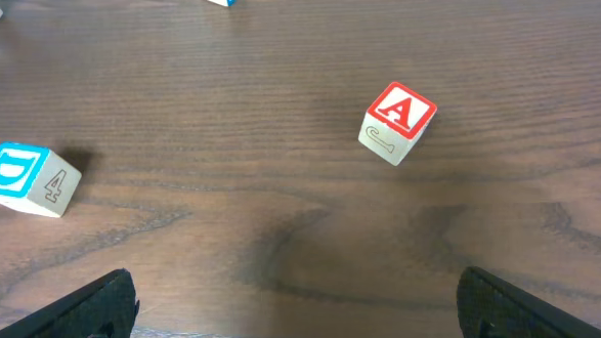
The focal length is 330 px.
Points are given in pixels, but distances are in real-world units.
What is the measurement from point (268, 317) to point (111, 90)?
185mm

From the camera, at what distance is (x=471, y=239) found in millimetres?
184

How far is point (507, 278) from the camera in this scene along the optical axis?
17.5cm

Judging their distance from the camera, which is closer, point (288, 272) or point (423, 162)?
point (288, 272)

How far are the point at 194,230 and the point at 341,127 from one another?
0.110m

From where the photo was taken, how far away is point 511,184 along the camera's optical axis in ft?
0.650

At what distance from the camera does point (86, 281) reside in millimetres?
171

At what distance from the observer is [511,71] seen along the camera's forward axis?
23.7 centimetres

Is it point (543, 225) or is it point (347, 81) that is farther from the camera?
point (347, 81)

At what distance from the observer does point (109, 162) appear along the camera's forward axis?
20.2cm

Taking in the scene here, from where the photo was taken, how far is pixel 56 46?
0.246 metres

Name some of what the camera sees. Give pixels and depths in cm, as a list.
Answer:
- block (398,121): 18.1 cm

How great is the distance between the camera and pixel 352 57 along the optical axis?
242 millimetres

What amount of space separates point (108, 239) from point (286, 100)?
0.137m

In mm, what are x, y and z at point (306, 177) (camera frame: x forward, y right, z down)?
(199, 3, 5)

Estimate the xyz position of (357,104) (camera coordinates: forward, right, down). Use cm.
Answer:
(22.4, 3.8, -4.3)

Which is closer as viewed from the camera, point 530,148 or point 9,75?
point 530,148

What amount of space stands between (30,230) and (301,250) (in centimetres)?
15.5
